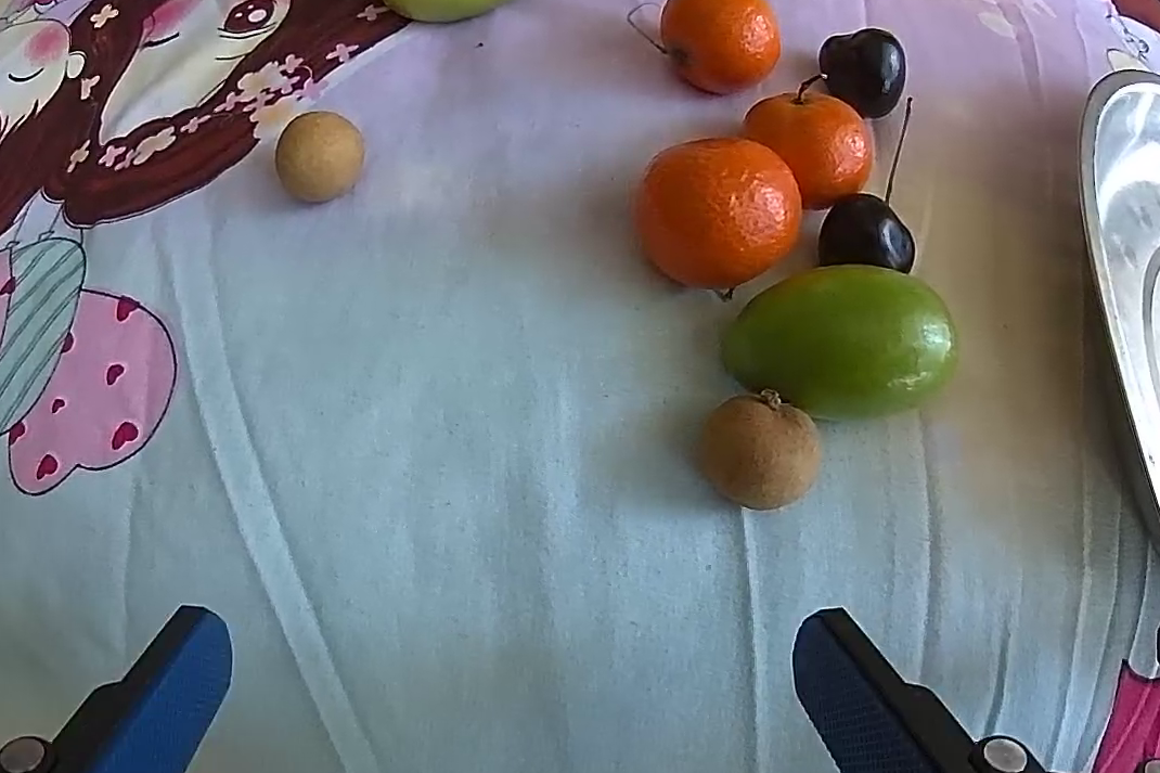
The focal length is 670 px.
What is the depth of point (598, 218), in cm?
12.7
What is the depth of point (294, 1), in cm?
15.5
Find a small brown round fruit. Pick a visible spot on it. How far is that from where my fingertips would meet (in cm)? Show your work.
Where the fingertips would meet: at (508, 597), depth: about 13.1 cm
Small brown round fruit: at (761, 443), depth: about 10.2 cm
Forward = object depth - fingertip depth = 10.2 - 13.1 = -2.9 cm
Right of the fingertips: about 4.1 cm
Down from the fingertips: about -3.1 cm
Straight-line distance = sqrt(forward^2 + right^2 + down^2) = sqrt((-2.9)^2 + 4.1^2 + (-3.1)^2) = 5.9 cm
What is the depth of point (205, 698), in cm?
9.0
